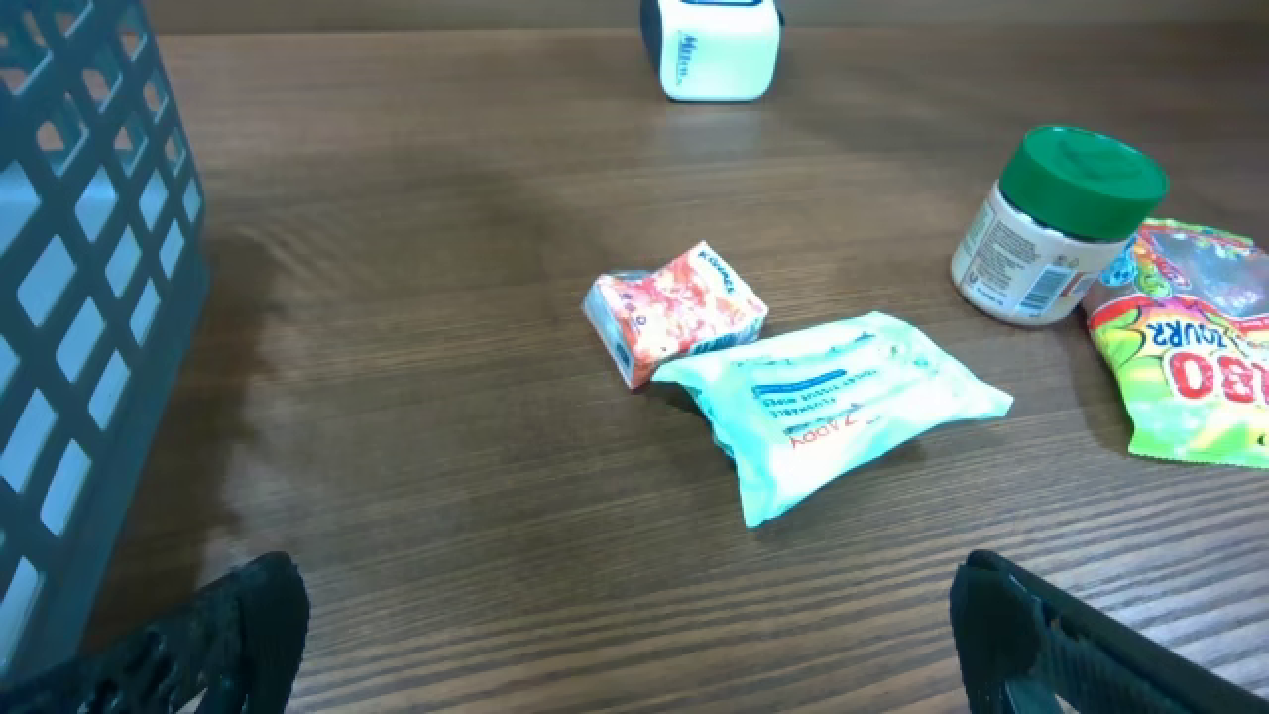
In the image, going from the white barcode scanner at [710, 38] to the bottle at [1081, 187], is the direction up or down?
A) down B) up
A
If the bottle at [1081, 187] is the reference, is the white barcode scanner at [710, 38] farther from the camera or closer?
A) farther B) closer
A
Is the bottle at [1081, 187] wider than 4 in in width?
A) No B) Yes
A
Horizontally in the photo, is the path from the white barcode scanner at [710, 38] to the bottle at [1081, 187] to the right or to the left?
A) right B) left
A
